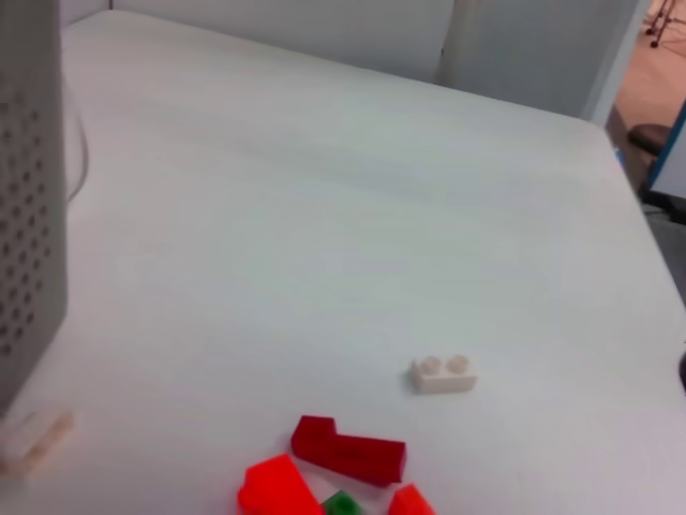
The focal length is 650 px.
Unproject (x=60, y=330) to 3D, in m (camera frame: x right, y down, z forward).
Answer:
(-0.136, 0.034, 0.326)

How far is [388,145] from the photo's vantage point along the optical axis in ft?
1.944

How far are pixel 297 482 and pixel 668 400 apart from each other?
227 mm

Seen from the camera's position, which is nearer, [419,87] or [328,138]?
[328,138]

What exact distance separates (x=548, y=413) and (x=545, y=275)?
0.138m

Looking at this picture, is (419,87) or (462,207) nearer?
(462,207)

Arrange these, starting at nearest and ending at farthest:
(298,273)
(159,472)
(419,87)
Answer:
(159,472) → (298,273) → (419,87)

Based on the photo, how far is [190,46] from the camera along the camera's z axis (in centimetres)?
71.8

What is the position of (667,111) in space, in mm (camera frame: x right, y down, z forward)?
(1671, -765, 3326)

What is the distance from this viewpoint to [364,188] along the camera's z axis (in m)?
0.515

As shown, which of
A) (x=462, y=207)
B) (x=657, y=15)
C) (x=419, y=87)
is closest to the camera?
(x=462, y=207)

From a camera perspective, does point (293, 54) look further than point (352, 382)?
Yes

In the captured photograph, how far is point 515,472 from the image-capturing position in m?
0.303

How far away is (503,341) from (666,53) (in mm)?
4820

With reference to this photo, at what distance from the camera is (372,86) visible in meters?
0.721

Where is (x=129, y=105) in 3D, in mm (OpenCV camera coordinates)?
(-177, -135, 564)

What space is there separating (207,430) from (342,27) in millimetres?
600

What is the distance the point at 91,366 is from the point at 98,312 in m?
0.040

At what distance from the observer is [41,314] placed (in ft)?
0.942

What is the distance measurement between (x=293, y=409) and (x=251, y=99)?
391mm

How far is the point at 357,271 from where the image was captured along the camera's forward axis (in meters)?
0.416

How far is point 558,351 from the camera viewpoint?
0.385m

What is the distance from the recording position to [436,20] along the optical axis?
0.762 metres
